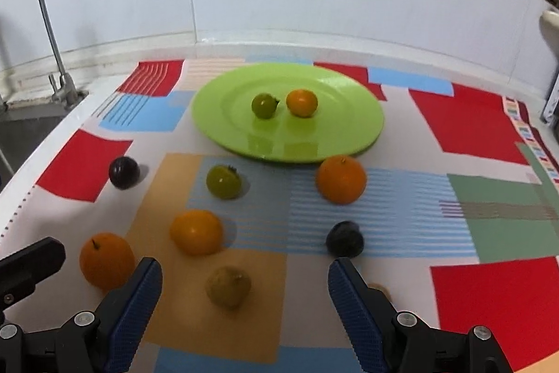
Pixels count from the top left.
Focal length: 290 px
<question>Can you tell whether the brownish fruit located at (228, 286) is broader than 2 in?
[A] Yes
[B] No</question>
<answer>B</answer>
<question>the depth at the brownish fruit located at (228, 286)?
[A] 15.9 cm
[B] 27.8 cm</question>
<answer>A</answer>
